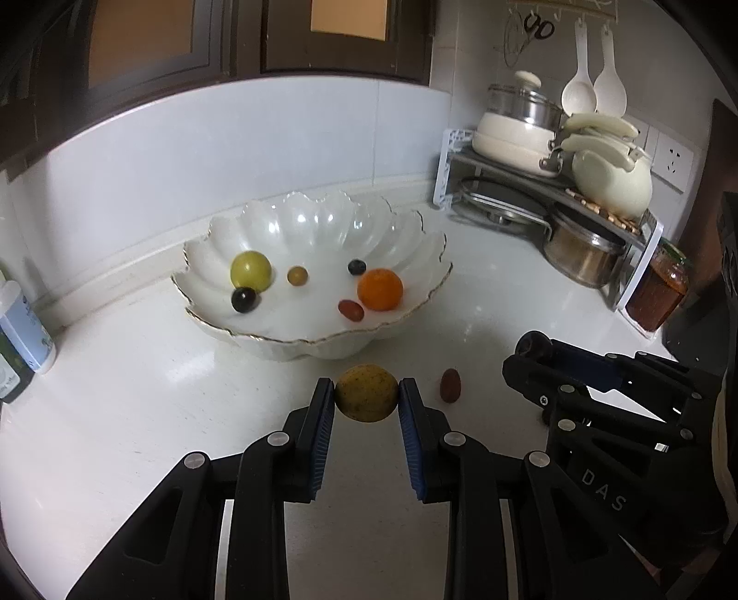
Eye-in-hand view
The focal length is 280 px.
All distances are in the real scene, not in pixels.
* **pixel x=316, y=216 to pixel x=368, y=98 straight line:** 22 centimetres
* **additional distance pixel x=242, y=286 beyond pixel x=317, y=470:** 21 centimetres
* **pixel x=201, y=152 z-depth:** 28 centimetres
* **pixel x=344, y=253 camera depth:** 36 centimetres
